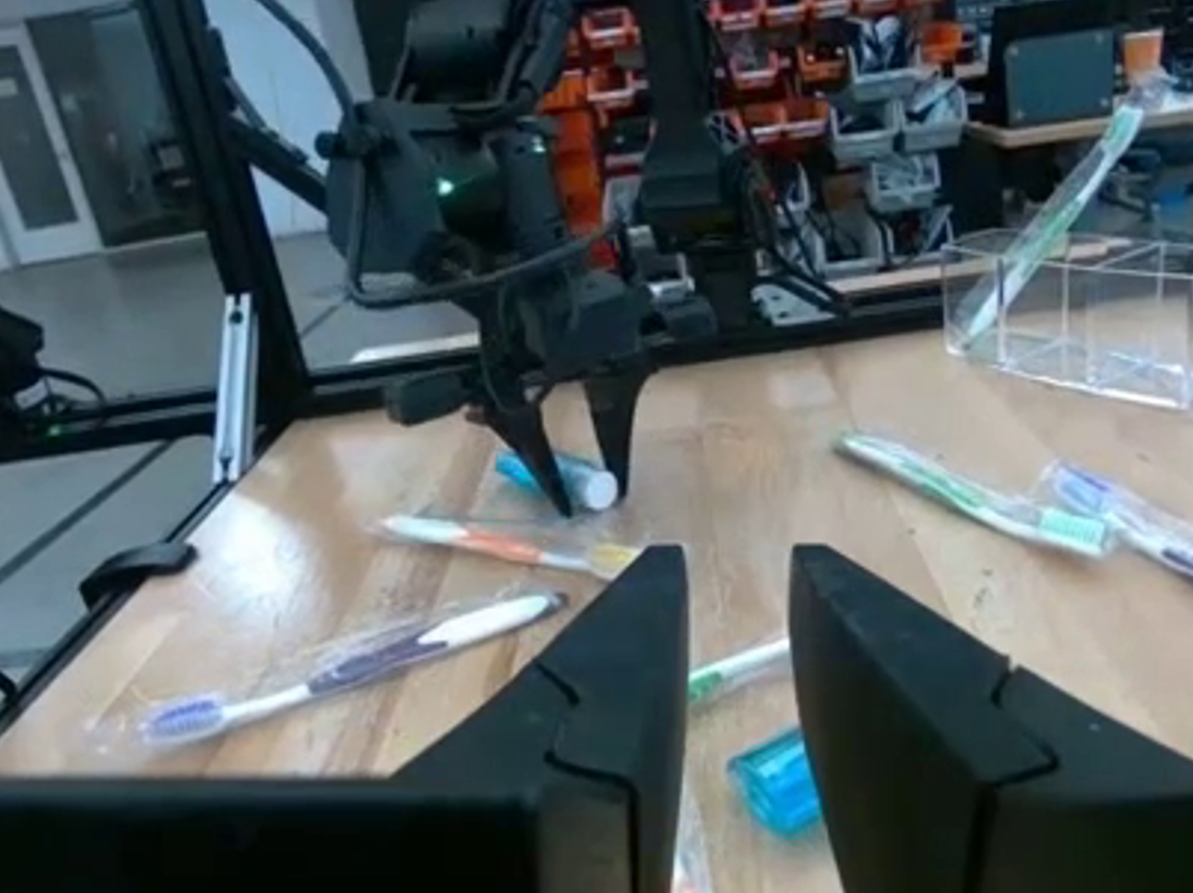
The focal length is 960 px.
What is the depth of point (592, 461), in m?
0.600
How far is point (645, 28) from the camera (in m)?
0.661
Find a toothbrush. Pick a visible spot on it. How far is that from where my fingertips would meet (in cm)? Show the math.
Where the fingertips would meet: at (738, 581), depth ≈ 10.9 cm
Toothbrush: at (194, 719), depth ≈ 39.6 cm
Ahead = object depth - fingertip depth = 39.6 - 10.9 = 28.7 cm
Right of the fingertips ≈ -19.8 cm
Down from the fingertips ≈ 10.7 cm
Straight-line distance = √(ahead² + right² + down²) = √(28.7² + (-19.8)² + 10.7²) = 36.5 cm
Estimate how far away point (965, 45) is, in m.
2.240
